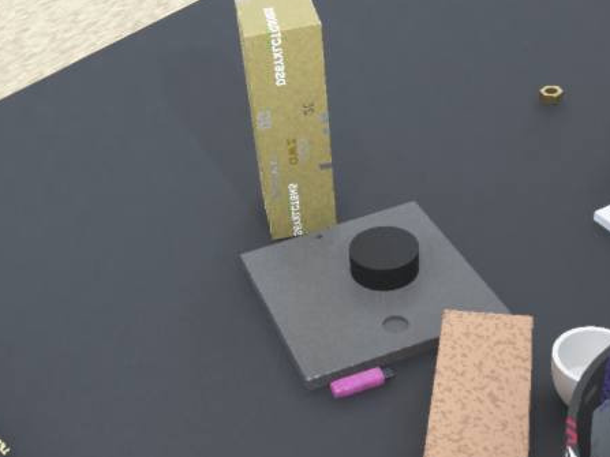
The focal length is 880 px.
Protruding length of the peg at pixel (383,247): 2 cm
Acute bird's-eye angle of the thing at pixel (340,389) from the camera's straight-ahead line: 74°
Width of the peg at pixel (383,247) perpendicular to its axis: 5 cm
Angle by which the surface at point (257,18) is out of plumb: 90°
